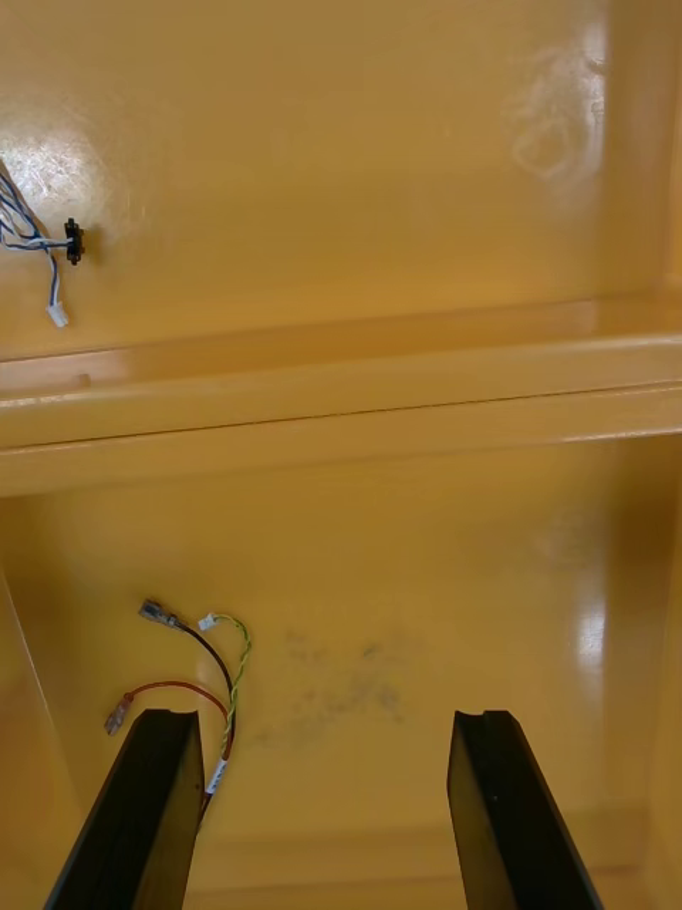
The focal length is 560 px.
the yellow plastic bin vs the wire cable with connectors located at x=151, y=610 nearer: The yellow plastic bin.
